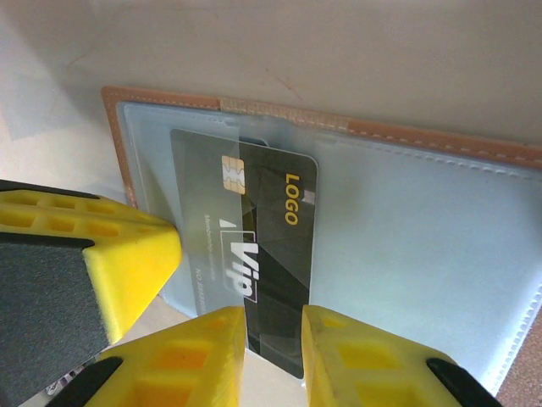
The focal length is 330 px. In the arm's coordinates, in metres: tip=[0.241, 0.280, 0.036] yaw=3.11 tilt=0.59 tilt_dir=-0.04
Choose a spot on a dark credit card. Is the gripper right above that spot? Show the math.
Dark credit card: at (271, 229)
Spot straight below the gripper: (299, 293)
Error right in the picture ≈ -0.011 m
Error up in the picture ≈ 0.020 m
Picture right, in the arm's axes = (cos(yaw), sin(yaw)) = (cos(3.11), sin(3.11)) = (-1.000, 0.032)
Picture up, in the arm's axes = (-sin(yaw), cos(yaw)) = (-0.032, -1.000)
Move = error right × picture right + error up × picture up = -0.011 × (-1.000, 0.032) + 0.020 × (-0.032, -1.000) = (0.010, -0.020) m
Goal = tip + move = (0.241, 0.280) + (0.010, -0.020) = (0.251, 0.260) m
Length of the move = √(0.010² + (-0.020)²) = 0.022 m
Lined up (within 0.02 m)? 0.022 ≥ 0.02, so no
